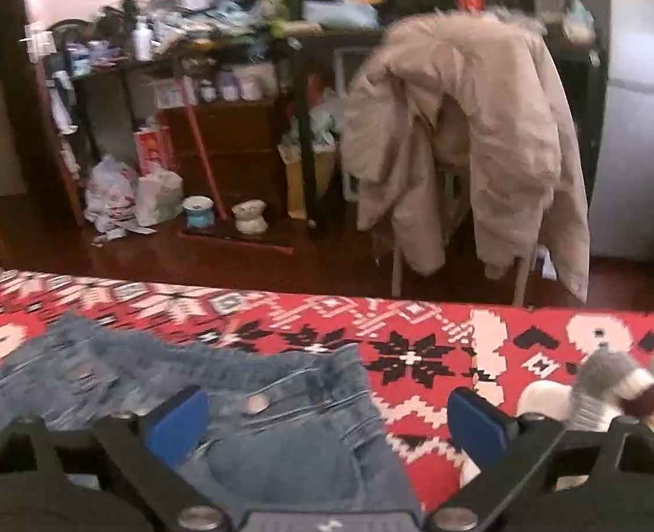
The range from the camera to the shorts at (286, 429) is 0.290 meters.
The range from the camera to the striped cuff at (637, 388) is 0.181 meters.
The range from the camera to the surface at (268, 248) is 1.565 meters.
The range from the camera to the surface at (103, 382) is 0.335 meters.
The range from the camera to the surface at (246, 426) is 0.294 meters.
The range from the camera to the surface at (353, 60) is 1.561 meters.
